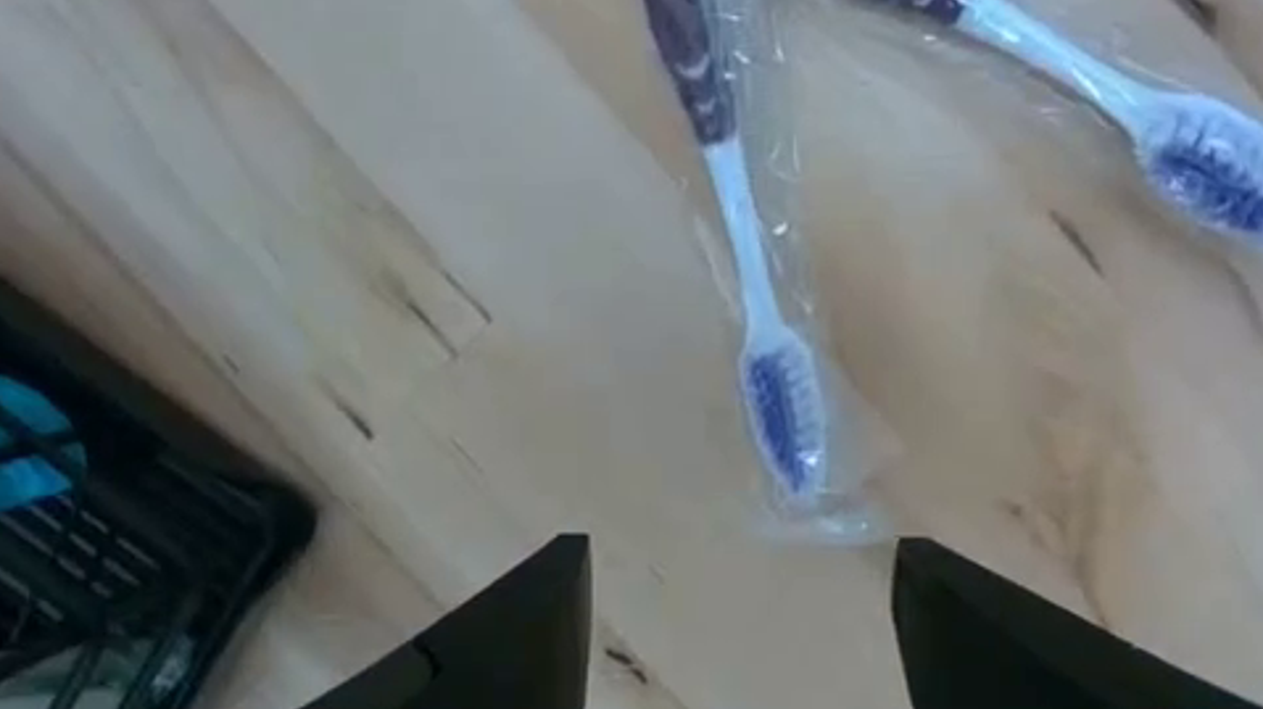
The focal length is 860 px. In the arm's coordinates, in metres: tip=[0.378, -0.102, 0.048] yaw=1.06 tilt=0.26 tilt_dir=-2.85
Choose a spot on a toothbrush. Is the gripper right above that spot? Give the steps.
Toothbrush: at (776, 359)
Where the gripper would land: (771, 473)
Offset right in the picture ≈ 0.000 m
Offset up in the picture ≈ 0.021 m
Picture right, in the arm's axes = (cos(yaw), sin(yaw)) = (cos(1.06), sin(1.06)) = (0.489, 0.872)
Picture up, in the arm's axes = (-sin(yaw), cos(yaw)) = (-0.872, 0.489)
Move = offset right × picture right + offset up × picture up = 0.000 × (0.489, 0.872) + 0.021 × (-0.872, 0.489) = (-0.018, 0.010) m
Goal = tip + move = (0.378, -0.102) + (-0.018, 0.010) = (0.360, -0.092) m
Distance to move = √((-0.018)² + 0.010²) = 0.021 m
Lined up (within 0.02 m)? 0.021 ≥ 0.02, so no
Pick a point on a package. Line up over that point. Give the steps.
Package: at (823, 457)
Where the gripper would land: (771, 473)
Offset right in the picture ≈ 0.009 m
Offset up in the picture ≈ 0.002 m
Picture right, in the arm's axes = (cos(yaw), sin(yaw)) = (cos(1.06), sin(1.06)) = (0.489, 0.872)
Picture up, in the arm's axes = (-sin(yaw), cos(yaw)) = (-0.872, 0.489)
Move = offset right × picture right + offset up × picture up = 0.009 × (0.489, 0.872) + 0.002 × (-0.872, 0.489) = (0.003, 0.009) m
Goal = tip + move = (0.378, -0.102) + (0.003, 0.009) = (0.381, -0.093) m
Distance to move = √(0.003² + 0.009²) = 0.009 m
Lined up to begin with (within 0.02 m)? 0.009 < 0.02, so yes
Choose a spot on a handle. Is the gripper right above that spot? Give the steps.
Handle: at (676, 3)
Where the gripper would land: (771, 473)
Offset right in the picture ≈ -0.019 m
Offset up in the picture ≈ 0.082 m
Picture right, in the arm's axes = (cos(yaw), sin(yaw)) = (cos(1.06), sin(1.06)) = (0.489, 0.872)
Picture up, in the arm's axes = (-sin(yaw), cos(yaw)) = (-0.872, 0.489)
Move = offset right × picture right + offset up × picture up = -0.019 × (0.489, 0.872) + 0.082 × (-0.872, 0.489) = (-0.081, 0.024) m
Goal = tip + move = (0.378, -0.102) + (-0.081, 0.024) = (0.297, -0.078) m
Distance to move = √((-0.081)² + 0.024²) = 0.084 m
Lined up (within 0.02 m)? 0.084 ≥ 0.02, so no
